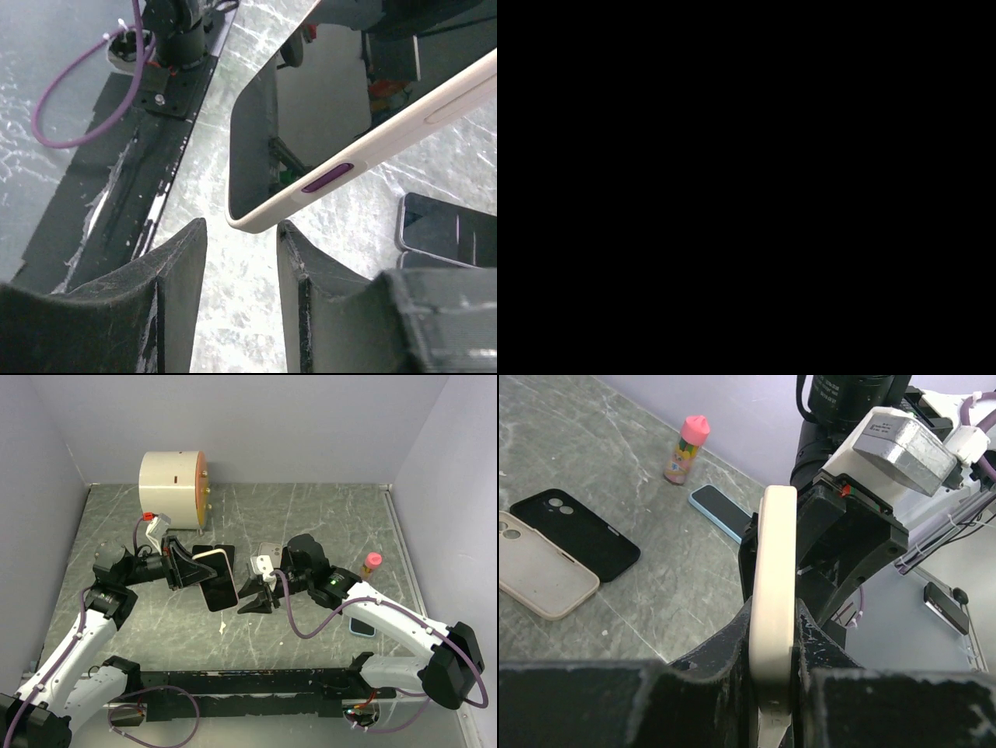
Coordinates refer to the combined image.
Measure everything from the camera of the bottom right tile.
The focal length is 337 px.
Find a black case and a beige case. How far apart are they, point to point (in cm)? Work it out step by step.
Black case: pixel (573, 534), depth: about 44.3 cm
Beige case: pixel (526, 565), depth: about 38.8 cm
Offset in the image plane: about 4.5 cm
Depth offset = 44.3 - 38.8 = 5.5 cm
Straight-line distance = sqrt(offset in the image plane^2 + depth offset^2) = sqrt(4.5^2 + 5.5^2) = 7.1 cm
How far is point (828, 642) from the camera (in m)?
0.092
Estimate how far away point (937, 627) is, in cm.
83.7
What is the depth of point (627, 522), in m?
0.510
